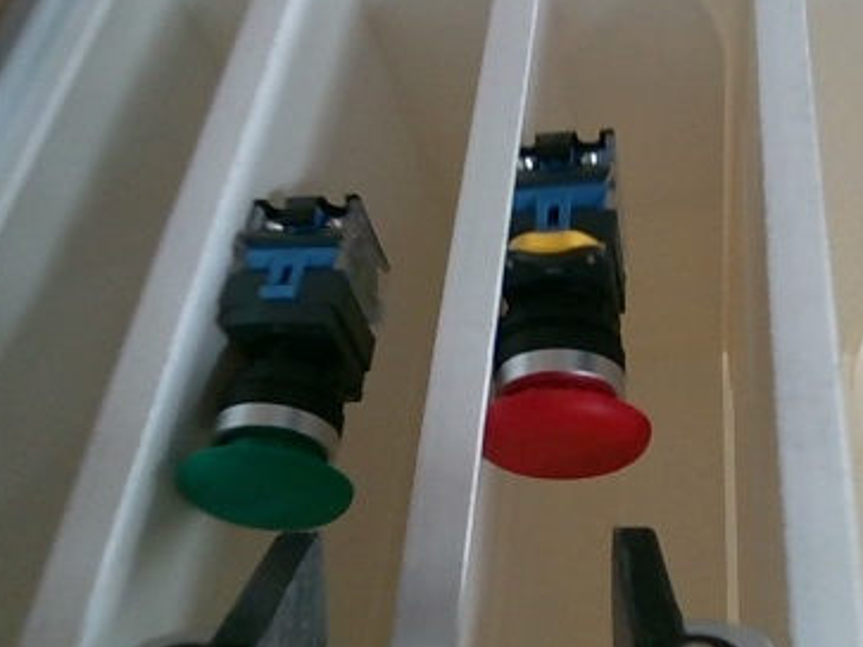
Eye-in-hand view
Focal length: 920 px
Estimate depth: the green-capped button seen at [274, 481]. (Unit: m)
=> That's 0.204 metres.
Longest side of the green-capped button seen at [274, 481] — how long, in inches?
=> It measures roughly 1.5 inches.
